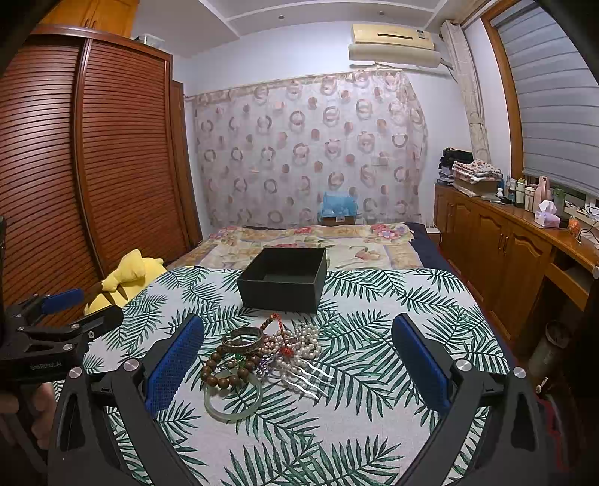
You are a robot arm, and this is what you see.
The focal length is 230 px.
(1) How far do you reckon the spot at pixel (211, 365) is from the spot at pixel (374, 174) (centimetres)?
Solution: approximately 210.7 cm
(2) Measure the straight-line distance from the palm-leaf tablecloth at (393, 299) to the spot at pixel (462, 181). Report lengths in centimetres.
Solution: approximately 165.4 cm
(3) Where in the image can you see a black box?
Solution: (279, 295)
